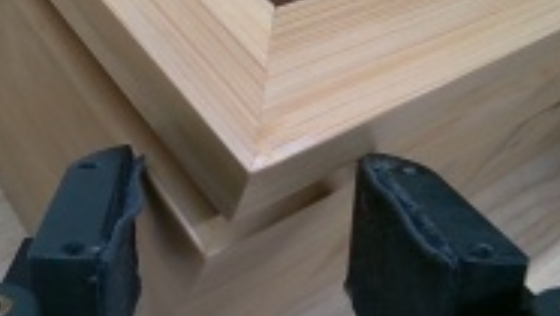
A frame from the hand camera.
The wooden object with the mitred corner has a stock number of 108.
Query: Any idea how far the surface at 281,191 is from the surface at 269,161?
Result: 10 mm
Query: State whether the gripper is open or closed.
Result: The gripper is open, with a wide gap between its two fingers.
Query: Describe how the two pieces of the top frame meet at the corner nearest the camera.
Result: They are joined along a diagonal seam at the corner.
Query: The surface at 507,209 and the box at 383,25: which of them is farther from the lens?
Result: the surface at 507,209
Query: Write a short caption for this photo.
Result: Gripper over a wooden corner
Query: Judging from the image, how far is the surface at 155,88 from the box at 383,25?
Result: 38 mm
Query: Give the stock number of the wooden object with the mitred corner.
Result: 108
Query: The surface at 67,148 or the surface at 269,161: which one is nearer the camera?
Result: the surface at 269,161
